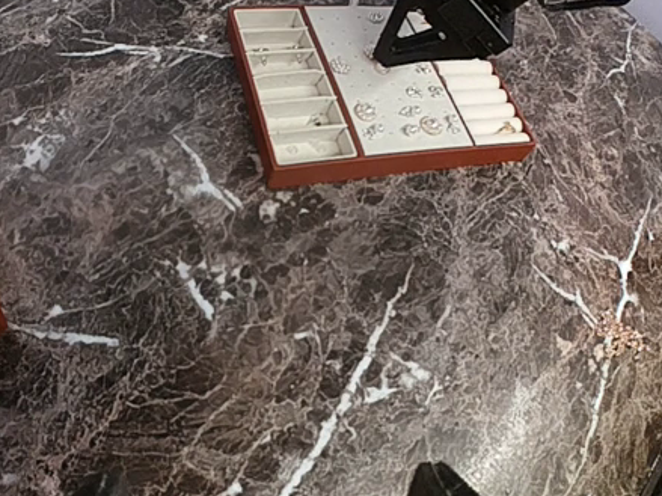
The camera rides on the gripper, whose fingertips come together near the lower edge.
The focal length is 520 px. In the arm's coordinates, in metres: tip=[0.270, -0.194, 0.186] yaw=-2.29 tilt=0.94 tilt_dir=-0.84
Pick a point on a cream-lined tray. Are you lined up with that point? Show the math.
Cream-lined tray: at (341, 116)
Where the gripper would land if lowered vertically: (220, 489)
Gap right in the picture ≈ 0.076 m
Gap up in the picture ≈ 0.229 m
Picture right, in the arm's axes = (cos(yaw), sin(yaw)) = (cos(-2.29), sin(-2.29)) = (-0.659, -0.752)
Picture up, in the arm's axes = (-sin(yaw), cos(yaw)) = (0.752, -0.659)
Move = gap right × picture right + gap up × picture up = 0.076 × (-0.659, -0.752) + 0.229 × (0.752, -0.659) = (0.122, -0.208) m
New position = tip + move = (0.270, -0.194) + (0.122, -0.208) = (0.392, -0.402) m
Distance to move = √(0.122² + (-0.208)²) = 0.241 m
Lined up (within 0.02 m)? 0.241 ≥ 0.02, so no
